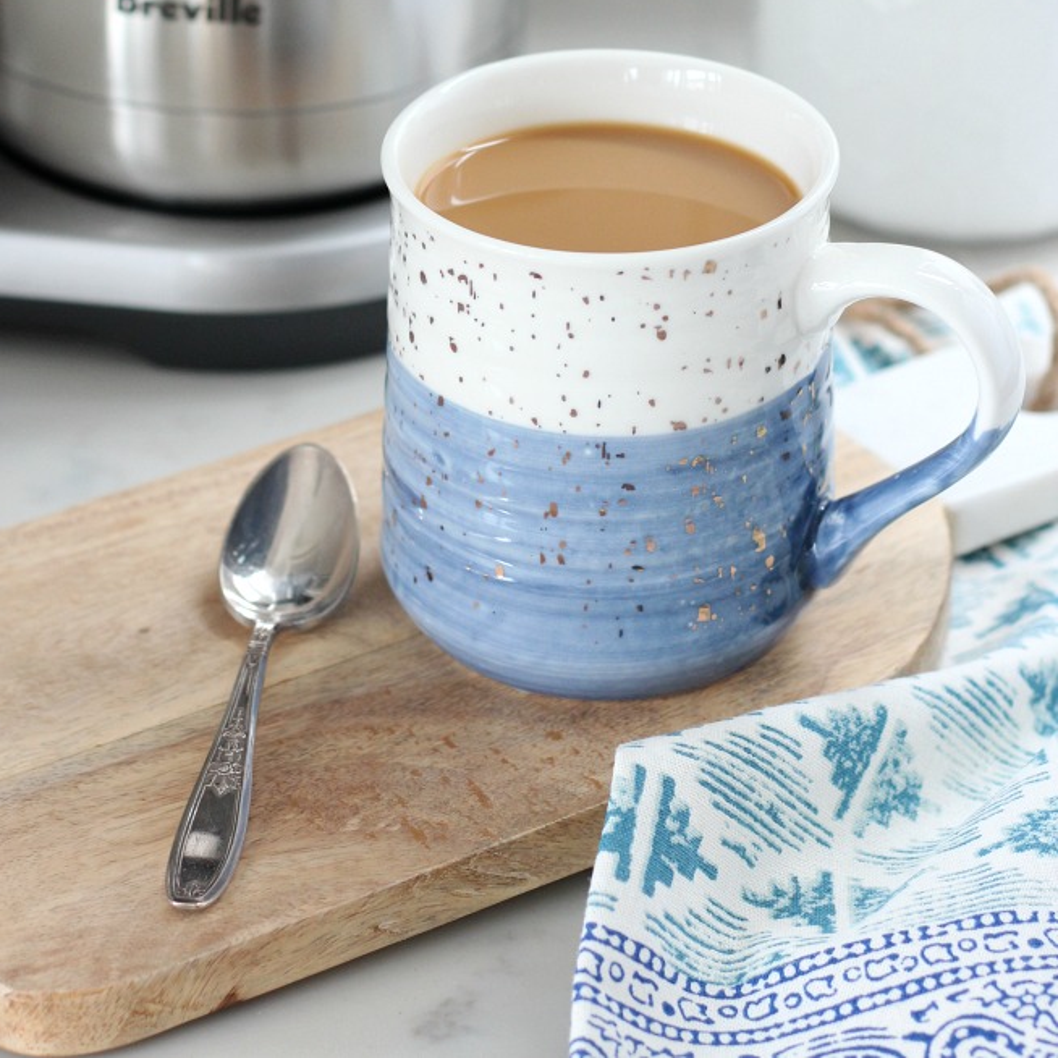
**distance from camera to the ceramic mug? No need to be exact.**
69 cm.

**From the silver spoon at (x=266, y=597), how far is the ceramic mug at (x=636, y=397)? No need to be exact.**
11 cm.

